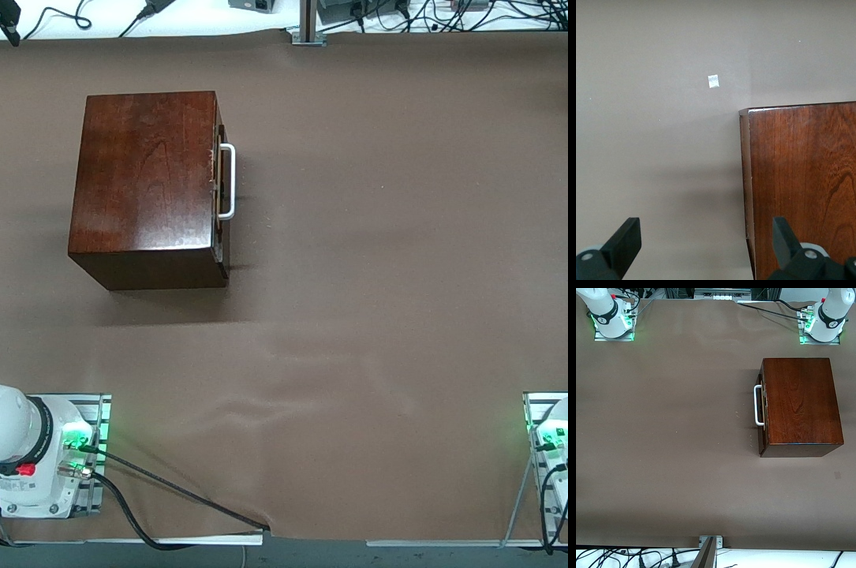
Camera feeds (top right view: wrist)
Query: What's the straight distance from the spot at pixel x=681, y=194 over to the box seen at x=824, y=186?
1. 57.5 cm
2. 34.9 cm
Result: 2.
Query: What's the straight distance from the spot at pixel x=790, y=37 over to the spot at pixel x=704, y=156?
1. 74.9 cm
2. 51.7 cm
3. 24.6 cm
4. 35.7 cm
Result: 4.
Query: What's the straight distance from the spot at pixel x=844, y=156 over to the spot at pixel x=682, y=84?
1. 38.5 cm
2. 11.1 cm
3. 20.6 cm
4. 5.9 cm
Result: 1.
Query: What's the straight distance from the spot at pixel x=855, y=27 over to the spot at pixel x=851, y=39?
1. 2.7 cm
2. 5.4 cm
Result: 1.
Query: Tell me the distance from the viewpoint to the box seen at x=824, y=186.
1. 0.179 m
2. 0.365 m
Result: 2.
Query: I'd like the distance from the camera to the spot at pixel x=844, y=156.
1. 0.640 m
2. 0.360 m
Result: 2.
